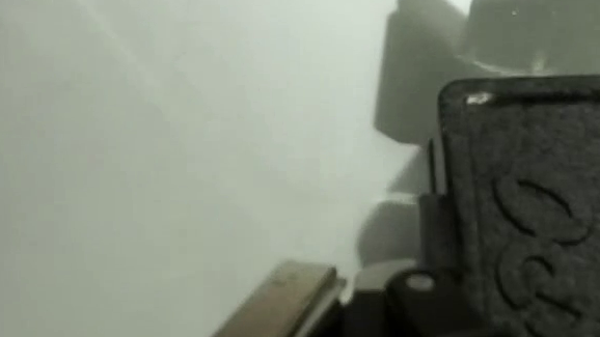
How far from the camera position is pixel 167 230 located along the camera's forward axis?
0.27 metres

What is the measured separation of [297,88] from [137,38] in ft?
0.21

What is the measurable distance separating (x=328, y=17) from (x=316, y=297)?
0.581 ft

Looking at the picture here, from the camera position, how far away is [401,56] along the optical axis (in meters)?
0.27

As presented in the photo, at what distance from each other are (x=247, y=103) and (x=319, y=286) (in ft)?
0.53

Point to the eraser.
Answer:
(560, 141)

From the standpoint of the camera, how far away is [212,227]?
0.862 ft

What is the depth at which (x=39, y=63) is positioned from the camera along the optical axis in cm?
29.3

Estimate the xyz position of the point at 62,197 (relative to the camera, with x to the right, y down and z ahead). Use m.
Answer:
(-0.079, 0.010, 0.277)

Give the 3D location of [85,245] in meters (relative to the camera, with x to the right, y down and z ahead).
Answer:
(-0.070, 0.026, 0.270)

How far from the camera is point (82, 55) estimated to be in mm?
292

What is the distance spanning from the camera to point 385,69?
26.7cm

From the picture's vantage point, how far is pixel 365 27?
0.27 metres

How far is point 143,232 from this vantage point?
267 millimetres

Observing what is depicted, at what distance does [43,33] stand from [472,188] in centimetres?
20.1
